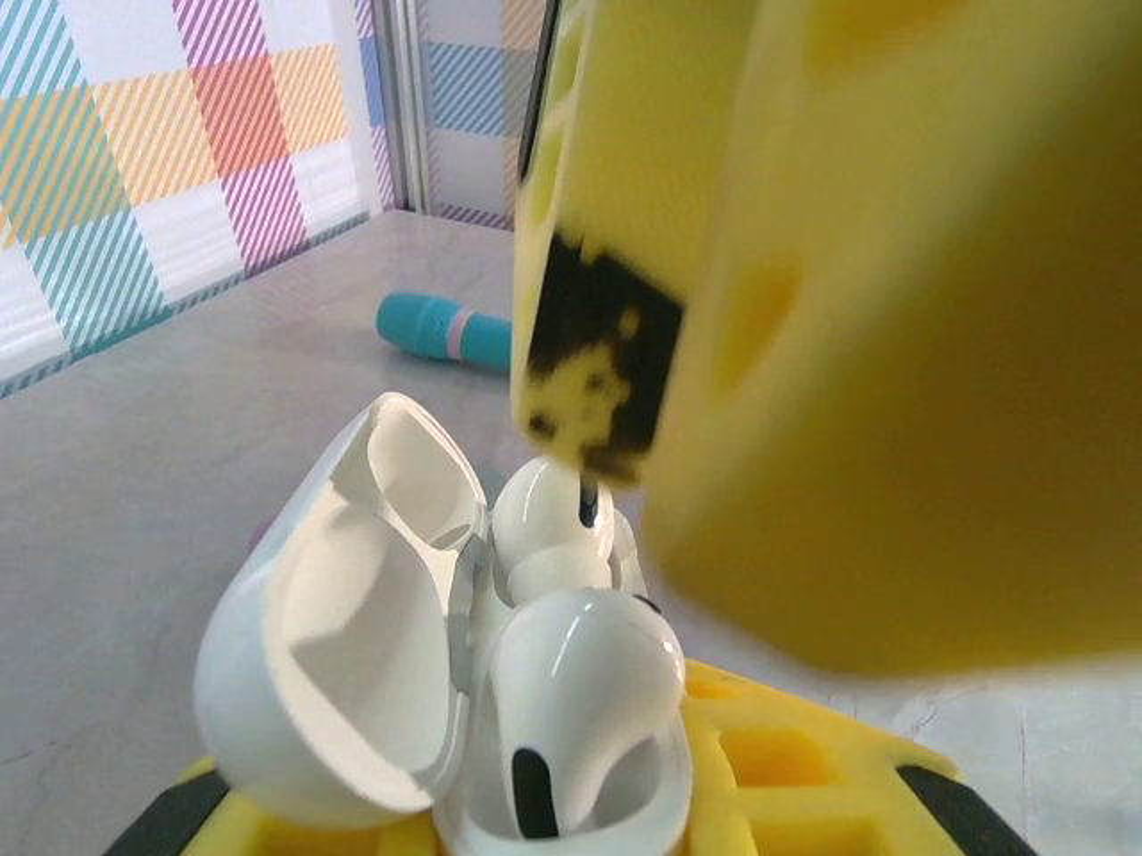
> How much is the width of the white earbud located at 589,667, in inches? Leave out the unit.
0.6
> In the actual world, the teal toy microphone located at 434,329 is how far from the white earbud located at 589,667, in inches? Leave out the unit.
17.9
